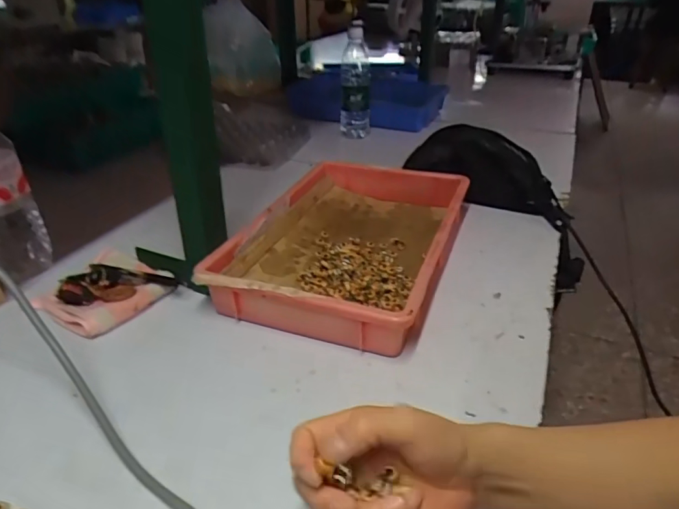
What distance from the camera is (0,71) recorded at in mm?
935

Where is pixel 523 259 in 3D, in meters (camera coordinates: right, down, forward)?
(0.249, 0.007, 0.651)

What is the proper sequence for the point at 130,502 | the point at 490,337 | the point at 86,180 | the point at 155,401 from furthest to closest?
1. the point at 86,180
2. the point at 490,337
3. the point at 155,401
4. the point at 130,502

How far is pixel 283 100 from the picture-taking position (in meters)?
1.376

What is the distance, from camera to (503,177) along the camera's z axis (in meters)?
0.746

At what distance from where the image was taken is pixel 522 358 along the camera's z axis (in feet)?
1.605

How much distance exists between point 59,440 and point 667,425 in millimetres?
476

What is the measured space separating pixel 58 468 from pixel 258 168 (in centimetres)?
68.2

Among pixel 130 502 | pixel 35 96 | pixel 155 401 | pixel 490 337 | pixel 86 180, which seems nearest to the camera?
pixel 130 502

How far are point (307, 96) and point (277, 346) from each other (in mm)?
870

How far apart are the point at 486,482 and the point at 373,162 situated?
3.113 ft

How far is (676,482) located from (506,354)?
0.646 ft

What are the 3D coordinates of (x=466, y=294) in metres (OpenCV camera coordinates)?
(0.155, 0.048, 0.585)

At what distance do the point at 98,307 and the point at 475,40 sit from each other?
6.180 ft

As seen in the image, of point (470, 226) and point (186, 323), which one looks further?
point (470, 226)

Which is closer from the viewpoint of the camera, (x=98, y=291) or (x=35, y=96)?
(x=98, y=291)

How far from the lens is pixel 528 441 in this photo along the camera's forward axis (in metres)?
0.326

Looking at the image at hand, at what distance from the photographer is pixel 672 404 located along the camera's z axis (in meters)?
1.363

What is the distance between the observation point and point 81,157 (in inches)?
42.31

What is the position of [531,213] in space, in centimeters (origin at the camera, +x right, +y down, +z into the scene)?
(30.6, -6.6, 76.7)

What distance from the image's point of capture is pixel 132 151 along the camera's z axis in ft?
3.610

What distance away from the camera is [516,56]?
5.676 feet

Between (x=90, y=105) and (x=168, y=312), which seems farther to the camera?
(x=90, y=105)
